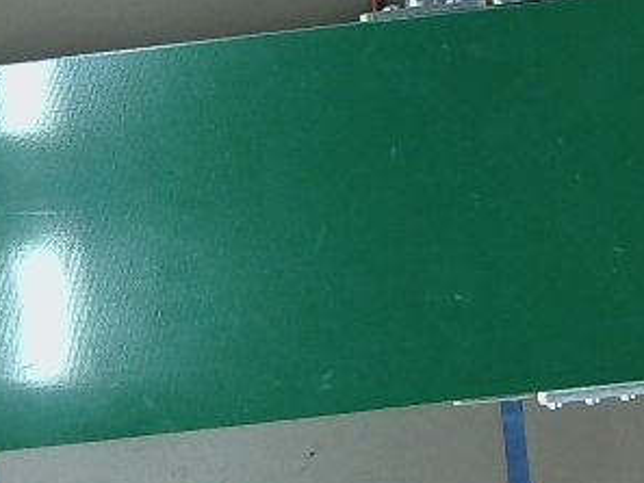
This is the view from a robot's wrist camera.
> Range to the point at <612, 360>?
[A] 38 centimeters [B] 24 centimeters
A
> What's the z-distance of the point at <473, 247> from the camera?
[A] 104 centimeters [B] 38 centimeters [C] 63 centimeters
B
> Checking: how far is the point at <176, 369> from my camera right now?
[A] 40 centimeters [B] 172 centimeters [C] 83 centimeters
A
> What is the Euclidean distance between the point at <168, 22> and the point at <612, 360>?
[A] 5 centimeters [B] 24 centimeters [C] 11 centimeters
B
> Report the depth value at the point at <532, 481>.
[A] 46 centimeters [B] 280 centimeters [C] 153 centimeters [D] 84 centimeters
A
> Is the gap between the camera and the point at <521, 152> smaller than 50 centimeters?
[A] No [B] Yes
B
